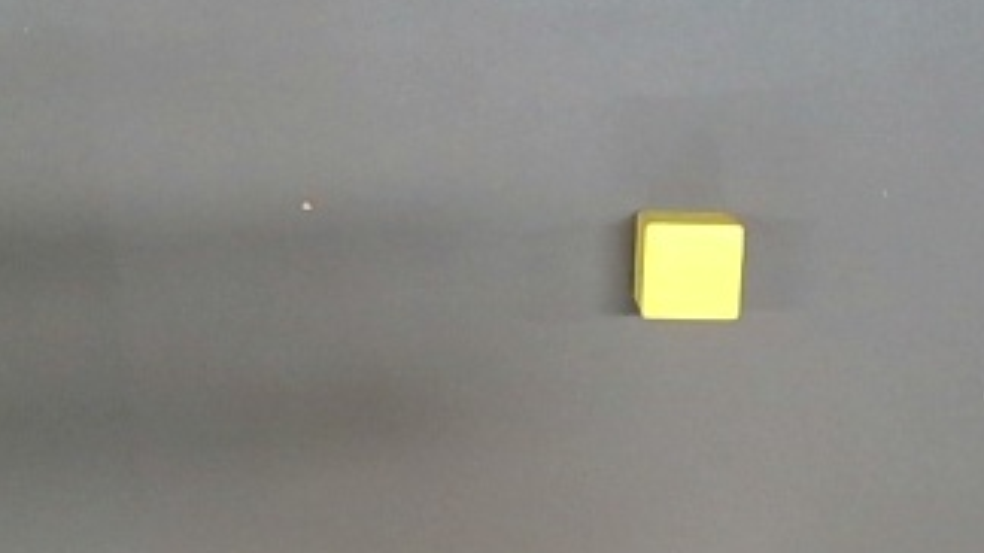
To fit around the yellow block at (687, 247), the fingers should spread 53 millimeters.
